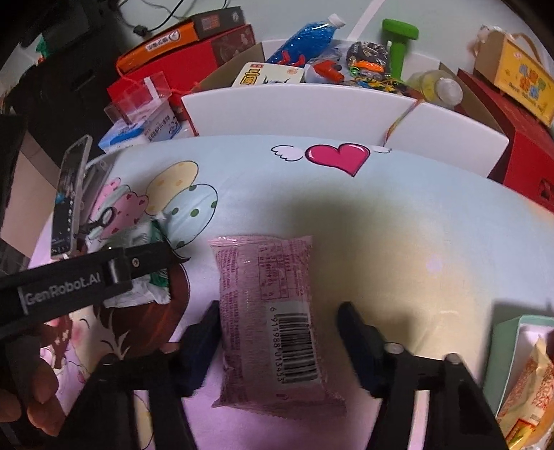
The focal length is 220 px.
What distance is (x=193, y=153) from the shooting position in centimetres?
21.4

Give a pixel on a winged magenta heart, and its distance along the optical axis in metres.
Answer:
[338,156], 0.179 metres

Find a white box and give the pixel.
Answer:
(296,111)

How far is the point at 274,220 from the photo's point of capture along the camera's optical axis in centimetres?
15.4

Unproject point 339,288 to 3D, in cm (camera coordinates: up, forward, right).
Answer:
(-3.7, 12.3, 3.7)

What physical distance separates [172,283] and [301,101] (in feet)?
0.68

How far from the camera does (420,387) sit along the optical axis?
0.05 metres

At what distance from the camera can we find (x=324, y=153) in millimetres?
184

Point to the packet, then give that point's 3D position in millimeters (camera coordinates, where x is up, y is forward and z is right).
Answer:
(271, 316), at (-40, 91, -2)

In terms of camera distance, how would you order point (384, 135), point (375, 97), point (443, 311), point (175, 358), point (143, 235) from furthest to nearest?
point (384, 135) > point (375, 97) > point (143, 235) > point (443, 311) > point (175, 358)

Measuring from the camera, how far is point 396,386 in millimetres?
49

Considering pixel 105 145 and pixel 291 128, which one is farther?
pixel 105 145

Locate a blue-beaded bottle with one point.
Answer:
(304, 36)

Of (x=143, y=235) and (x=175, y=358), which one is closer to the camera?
(x=175, y=358)

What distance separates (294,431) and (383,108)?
270 millimetres

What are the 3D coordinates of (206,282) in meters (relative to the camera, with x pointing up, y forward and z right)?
(-0.037, 0.138, -0.047)

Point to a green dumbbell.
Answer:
[398,40]

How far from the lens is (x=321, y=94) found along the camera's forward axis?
0.19 m

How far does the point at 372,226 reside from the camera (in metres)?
0.14

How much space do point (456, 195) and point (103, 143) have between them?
54.7 cm

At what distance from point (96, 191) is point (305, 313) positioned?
0.31 metres

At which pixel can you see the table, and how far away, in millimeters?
[401,222], 139 millimeters

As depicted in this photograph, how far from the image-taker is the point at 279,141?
0.20 metres
